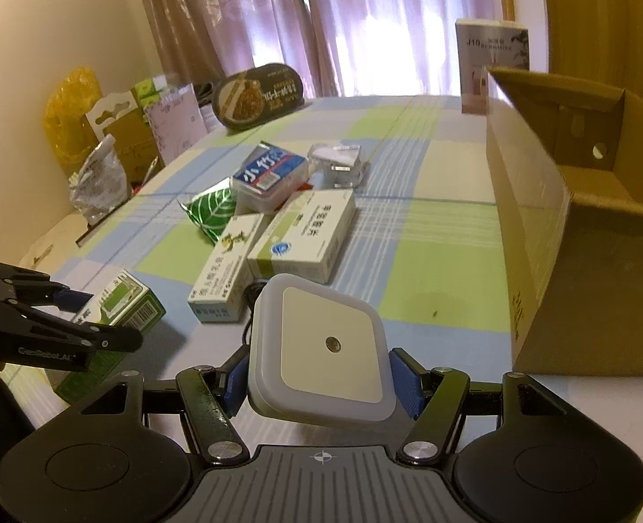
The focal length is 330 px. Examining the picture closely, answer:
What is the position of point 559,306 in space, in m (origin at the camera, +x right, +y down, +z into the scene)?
(0.121, 0.021, 0.137)

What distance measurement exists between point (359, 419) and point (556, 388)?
6.02 inches

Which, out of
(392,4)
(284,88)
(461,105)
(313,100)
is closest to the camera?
(461,105)

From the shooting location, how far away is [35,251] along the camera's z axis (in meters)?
1.174

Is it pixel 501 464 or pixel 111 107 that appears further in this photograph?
pixel 111 107

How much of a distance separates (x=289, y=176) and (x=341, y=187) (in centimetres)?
7.7

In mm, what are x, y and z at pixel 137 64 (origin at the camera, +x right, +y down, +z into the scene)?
(-1106, -1203, 1546)

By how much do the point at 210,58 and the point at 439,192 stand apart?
1750 millimetres

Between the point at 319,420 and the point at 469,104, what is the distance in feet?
2.007

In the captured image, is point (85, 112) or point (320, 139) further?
point (85, 112)

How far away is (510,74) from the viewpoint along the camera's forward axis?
31.6 centimetres

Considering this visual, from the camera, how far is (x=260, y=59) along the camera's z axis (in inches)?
57.19

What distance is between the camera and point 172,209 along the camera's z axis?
18.17 inches

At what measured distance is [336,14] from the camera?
3.956ft

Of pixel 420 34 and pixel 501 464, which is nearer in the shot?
pixel 501 464

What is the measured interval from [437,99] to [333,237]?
20.51 inches

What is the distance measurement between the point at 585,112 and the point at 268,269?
0.436 m

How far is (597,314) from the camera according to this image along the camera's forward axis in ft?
0.427

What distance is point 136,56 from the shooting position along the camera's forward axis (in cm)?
152.0

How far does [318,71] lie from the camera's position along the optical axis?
1402 mm

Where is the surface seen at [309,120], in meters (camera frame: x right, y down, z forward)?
(-0.024, -0.283, 0.631)

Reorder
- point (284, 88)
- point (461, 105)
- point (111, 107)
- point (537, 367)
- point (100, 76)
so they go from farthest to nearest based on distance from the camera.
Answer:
point (100, 76)
point (111, 107)
point (284, 88)
point (461, 105)
point (537, 367)

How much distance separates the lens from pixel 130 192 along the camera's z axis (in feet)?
3.745
